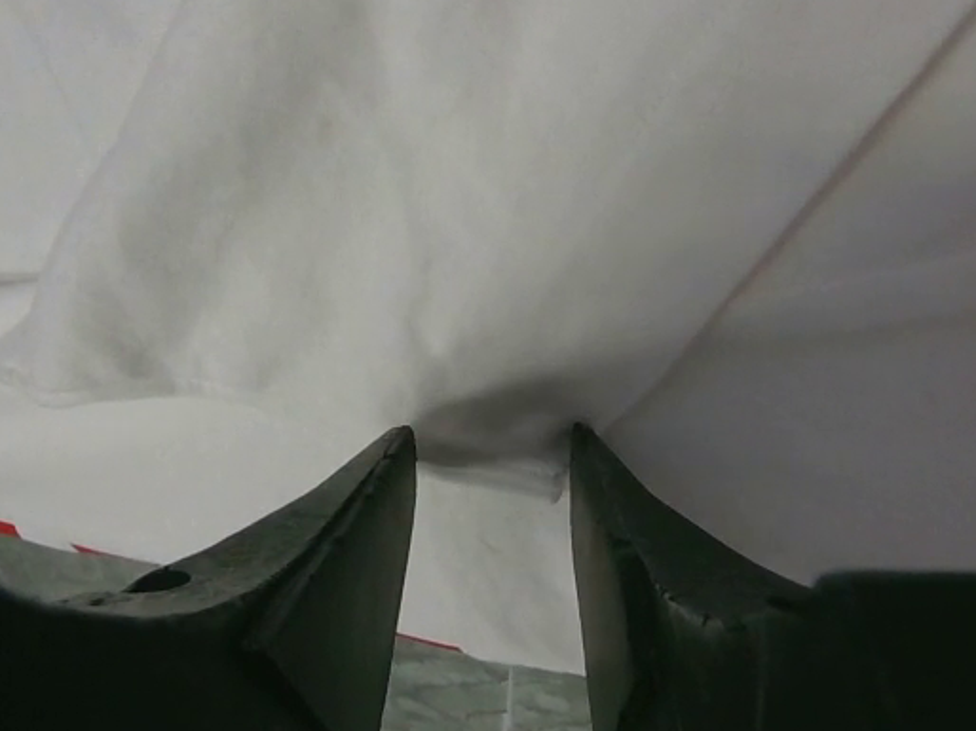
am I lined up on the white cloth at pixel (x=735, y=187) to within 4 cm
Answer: no
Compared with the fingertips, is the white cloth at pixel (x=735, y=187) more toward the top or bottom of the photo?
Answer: top
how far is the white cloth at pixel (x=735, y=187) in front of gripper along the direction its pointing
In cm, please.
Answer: 1.2 cm
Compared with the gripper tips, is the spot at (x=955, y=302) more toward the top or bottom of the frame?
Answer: top
